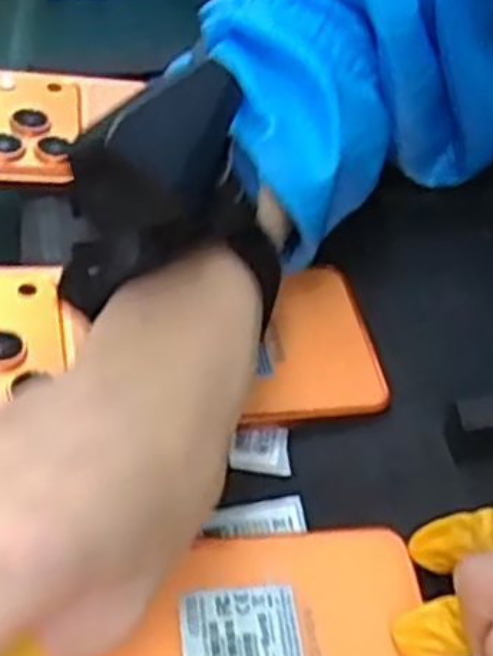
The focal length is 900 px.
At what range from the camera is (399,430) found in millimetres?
337

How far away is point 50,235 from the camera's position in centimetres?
38.0

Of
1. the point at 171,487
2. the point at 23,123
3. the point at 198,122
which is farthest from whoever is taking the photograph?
the point at 23,123

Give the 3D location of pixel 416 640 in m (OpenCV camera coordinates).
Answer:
(0.051, 0.093, 0.267)

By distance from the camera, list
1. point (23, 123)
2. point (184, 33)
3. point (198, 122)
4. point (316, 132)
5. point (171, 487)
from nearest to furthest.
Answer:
point (171, 487)
point (198, 122)
point (316, 132)
point (23, 123)
point (184, 33)

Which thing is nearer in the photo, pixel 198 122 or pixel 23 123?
pixel 198 122

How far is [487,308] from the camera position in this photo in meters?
0.374

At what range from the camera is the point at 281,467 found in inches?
12.95

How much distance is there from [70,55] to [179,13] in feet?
0.235

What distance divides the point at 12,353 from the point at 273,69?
0.131 metres

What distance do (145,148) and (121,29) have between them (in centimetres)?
33.1

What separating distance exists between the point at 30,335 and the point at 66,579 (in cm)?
12.3

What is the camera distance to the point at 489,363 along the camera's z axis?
1.140 ft

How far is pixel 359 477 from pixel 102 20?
0.348 m

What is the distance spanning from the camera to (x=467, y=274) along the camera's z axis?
391 mm

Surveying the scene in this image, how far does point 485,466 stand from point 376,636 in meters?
0.083

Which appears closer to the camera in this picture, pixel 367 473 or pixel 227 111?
pixel 227 111

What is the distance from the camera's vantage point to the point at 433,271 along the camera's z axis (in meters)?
0.392

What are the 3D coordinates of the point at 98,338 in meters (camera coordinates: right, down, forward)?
(-0.043, 0.003, 0.271)

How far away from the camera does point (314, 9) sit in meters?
0.333

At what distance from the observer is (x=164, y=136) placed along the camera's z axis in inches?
10.02

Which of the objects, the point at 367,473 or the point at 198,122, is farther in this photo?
the point at 367,473

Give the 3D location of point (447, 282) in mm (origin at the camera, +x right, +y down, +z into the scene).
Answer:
(88, -20, 386)
